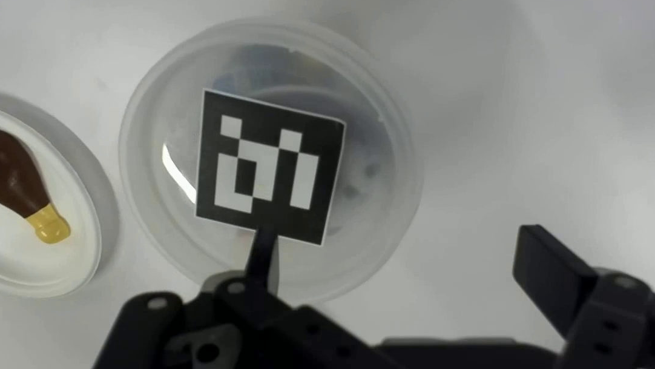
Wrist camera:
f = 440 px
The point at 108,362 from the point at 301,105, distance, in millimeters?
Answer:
It comes to 107 mm.
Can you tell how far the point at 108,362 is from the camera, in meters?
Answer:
That's 0.088 m.
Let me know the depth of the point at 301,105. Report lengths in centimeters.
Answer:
Its depth is about 16.6 cm.
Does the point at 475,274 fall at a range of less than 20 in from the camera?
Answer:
Yep.
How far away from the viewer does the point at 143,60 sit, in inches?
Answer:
9.9 in.
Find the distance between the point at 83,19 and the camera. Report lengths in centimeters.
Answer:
That's 24.6 cm.
